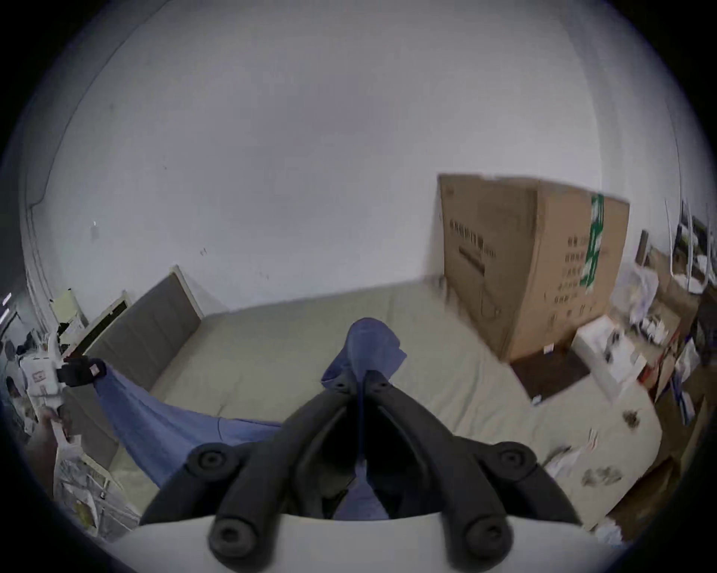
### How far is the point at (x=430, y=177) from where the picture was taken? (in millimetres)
830 mm

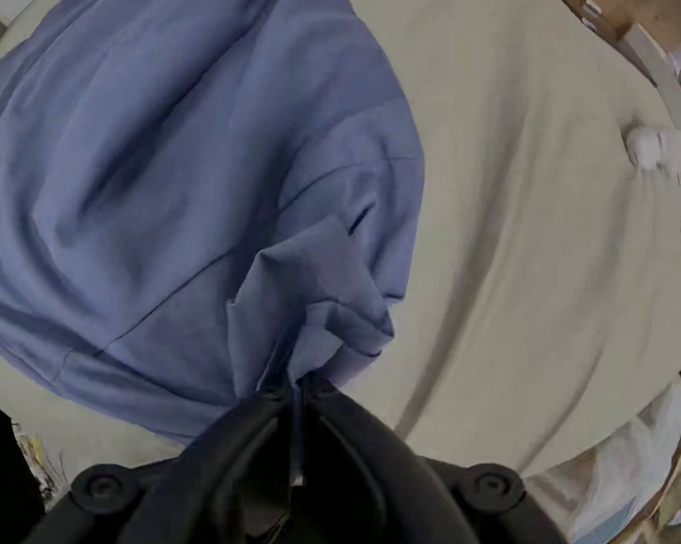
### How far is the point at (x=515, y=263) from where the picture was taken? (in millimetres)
122 mm

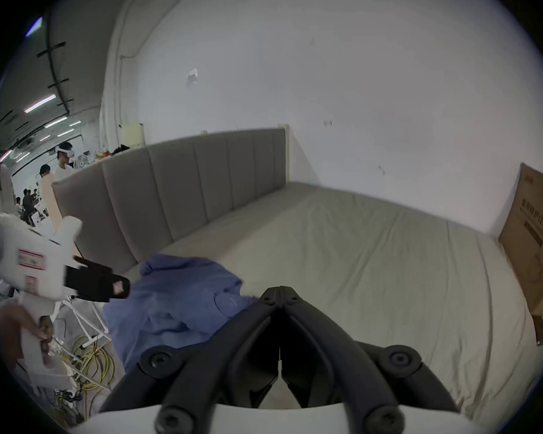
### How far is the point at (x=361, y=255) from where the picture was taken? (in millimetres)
477 mm

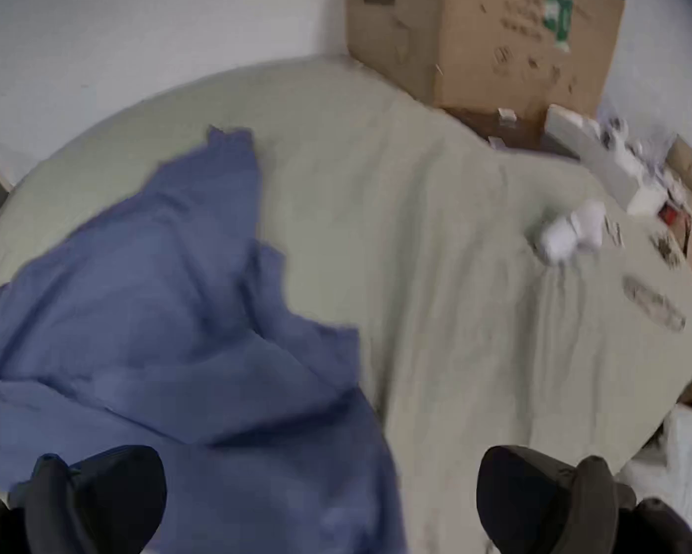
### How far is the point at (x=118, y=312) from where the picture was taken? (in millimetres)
202 mm

